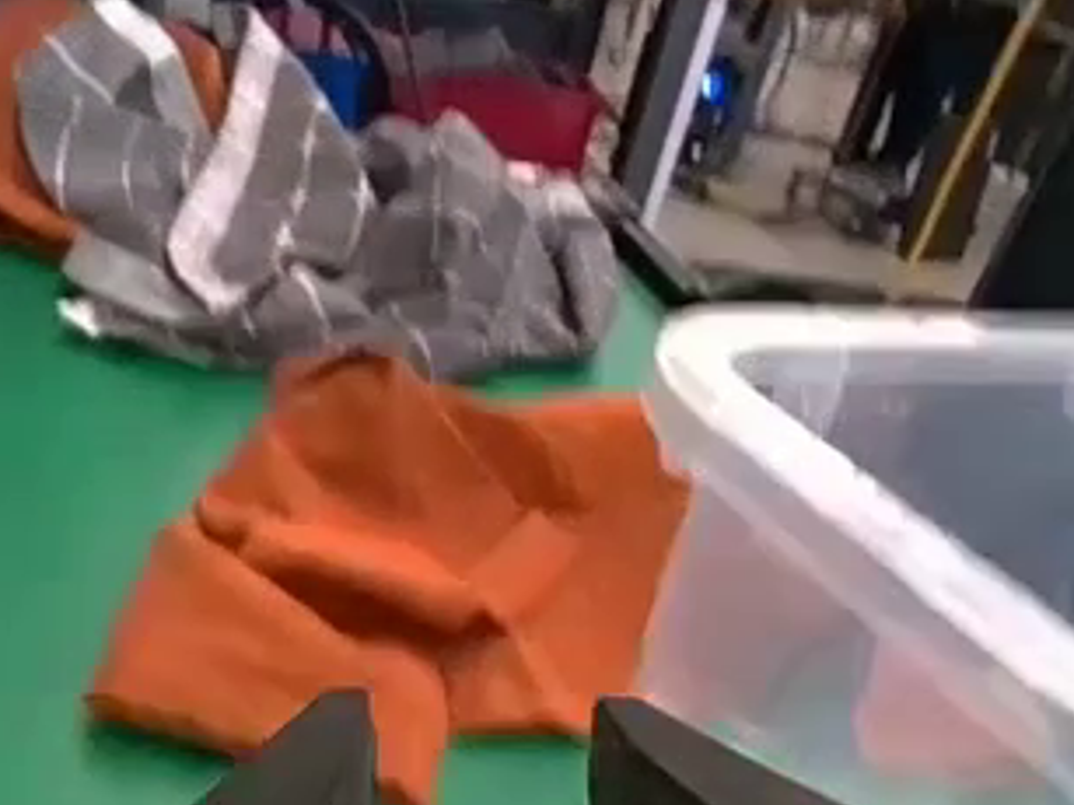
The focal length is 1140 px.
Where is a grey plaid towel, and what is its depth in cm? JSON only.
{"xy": [285, 239], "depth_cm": 50.5}
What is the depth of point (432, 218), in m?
0.506
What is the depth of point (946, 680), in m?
0.140
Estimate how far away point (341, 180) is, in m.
0.520
